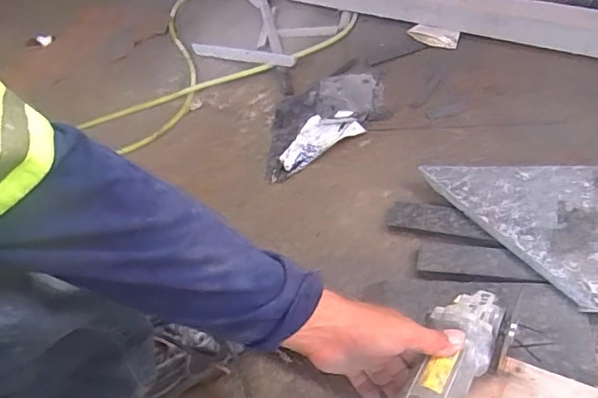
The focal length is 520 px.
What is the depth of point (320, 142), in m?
0.885
